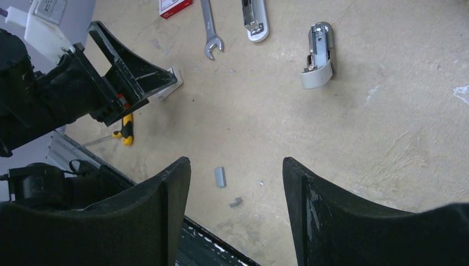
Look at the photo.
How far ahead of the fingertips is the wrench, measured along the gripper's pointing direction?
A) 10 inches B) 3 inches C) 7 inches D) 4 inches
A
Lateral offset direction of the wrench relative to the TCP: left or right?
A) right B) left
B
